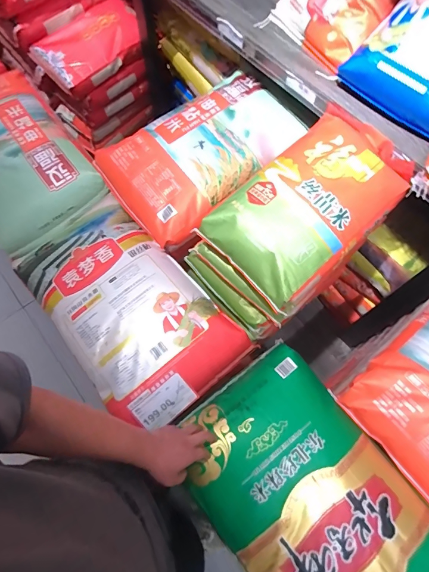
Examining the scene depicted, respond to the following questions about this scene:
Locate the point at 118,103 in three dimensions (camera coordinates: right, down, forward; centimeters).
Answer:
(-40.6, -77.5, 147.6)

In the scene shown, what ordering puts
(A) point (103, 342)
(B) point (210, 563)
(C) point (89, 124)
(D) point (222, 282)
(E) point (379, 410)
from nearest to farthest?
(E) point (379, 410) < (A) point (103, 342) < (D) point (222, 282) < (B) point (210, 563) < (C) point (89, 124)

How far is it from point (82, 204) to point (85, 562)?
0.923m

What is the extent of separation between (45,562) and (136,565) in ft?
0.624

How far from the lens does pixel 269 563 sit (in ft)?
2.165

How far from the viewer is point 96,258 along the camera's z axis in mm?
904

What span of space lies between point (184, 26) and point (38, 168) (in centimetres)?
70.2

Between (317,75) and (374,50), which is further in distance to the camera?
(317,75)

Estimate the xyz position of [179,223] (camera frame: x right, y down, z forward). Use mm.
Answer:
(-95, -167, 930)

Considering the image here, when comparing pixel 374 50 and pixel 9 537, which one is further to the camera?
pixel 374 50

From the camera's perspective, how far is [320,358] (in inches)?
58.56

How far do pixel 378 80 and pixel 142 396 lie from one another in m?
0.849

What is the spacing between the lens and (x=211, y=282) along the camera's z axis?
3.055 ft

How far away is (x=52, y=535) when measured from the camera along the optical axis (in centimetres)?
28.6

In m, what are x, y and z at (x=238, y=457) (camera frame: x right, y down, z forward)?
(0.048, 0.353, 0.715)

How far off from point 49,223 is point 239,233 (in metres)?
0.612

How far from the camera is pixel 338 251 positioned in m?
0.738

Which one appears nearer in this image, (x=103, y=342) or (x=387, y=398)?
(x=387, y=398)

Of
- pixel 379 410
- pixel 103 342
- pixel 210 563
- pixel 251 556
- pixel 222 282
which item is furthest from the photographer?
pixel 210 563

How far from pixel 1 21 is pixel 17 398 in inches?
59.20

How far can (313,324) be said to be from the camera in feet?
5.172

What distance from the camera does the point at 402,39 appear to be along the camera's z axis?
26.81 inches

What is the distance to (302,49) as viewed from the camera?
84.7 cm
